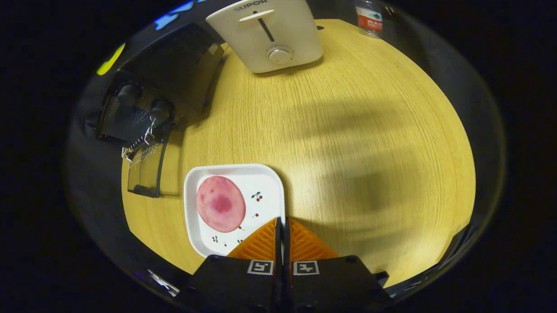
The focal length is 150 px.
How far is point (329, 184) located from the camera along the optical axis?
0.144 m

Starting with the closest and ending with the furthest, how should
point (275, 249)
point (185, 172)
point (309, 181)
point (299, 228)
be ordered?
point (275, 249) → point (299, 228) → point (309, 181) → point (185, 172)

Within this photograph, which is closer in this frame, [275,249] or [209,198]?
[275,249]

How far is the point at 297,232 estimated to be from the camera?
11.2cm

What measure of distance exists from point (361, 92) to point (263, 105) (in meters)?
0.143

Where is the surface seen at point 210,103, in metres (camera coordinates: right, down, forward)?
(-0.134, -0.117, 0.246)

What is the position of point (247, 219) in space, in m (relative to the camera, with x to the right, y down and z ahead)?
(-0.038, 0.086, 0.157)

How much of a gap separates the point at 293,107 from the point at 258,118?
5.1 cm

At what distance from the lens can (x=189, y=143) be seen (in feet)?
0.778

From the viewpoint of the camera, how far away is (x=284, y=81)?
20.3 cm

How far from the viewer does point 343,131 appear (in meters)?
0.156

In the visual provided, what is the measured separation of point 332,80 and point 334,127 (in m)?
0.093

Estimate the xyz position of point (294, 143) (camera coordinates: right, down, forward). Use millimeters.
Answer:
(18, -18, 171)

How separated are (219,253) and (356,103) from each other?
0.991 feet

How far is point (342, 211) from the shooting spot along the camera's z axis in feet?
0.425

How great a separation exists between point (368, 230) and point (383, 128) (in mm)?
136

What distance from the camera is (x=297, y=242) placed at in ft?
0.312

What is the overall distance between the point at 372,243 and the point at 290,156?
14.9cm

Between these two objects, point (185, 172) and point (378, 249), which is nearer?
point (378, 249)

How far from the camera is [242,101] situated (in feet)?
0.714

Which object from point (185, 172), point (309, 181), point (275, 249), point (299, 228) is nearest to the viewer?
point (275, 249)

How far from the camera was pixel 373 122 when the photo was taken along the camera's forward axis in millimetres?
147

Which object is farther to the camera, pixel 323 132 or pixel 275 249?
pixel 323 132
